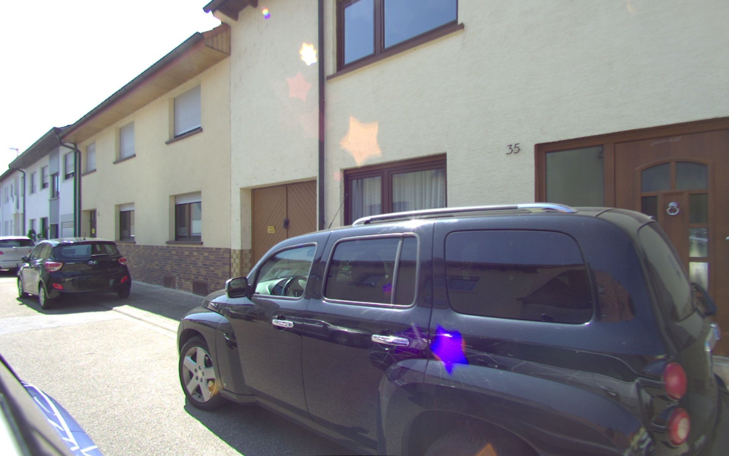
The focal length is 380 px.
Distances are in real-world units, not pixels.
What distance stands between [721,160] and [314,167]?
516cm

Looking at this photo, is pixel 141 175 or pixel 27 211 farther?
pixel 27 211

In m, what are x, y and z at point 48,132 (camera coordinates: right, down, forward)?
(-13.51, -4.01, 16.49)

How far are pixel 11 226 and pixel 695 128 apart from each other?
134 ft

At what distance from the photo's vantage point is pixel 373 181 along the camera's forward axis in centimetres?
640

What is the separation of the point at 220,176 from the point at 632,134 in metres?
7.80

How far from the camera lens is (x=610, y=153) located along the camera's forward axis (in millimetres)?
3872

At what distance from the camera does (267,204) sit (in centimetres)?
808

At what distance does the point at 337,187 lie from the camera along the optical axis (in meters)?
6.29

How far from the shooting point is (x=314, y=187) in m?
7.09

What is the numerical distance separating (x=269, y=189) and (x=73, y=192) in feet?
47.1

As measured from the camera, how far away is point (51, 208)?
20093 millimetres

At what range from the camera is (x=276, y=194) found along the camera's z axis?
25.6 feet

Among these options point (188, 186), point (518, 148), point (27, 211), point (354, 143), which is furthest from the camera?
point (27, 211)

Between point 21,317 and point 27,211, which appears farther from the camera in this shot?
point 27,211

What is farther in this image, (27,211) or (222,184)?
(27,211)

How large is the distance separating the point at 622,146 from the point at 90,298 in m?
11.2

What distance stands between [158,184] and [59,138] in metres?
8.67

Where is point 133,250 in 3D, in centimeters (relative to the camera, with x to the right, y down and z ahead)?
(-728, 76, 1223)

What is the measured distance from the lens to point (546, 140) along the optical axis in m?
4.26

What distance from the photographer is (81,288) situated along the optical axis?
27.0ft

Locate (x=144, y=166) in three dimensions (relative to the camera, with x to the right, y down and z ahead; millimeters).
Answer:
(-6644, -1817, 11770)

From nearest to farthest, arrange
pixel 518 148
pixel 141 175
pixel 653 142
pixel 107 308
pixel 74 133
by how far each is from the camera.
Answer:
pixel 653 142 < pixel 518 148 < pixel 107 308 < pixel 141 175 < pixel 74 133
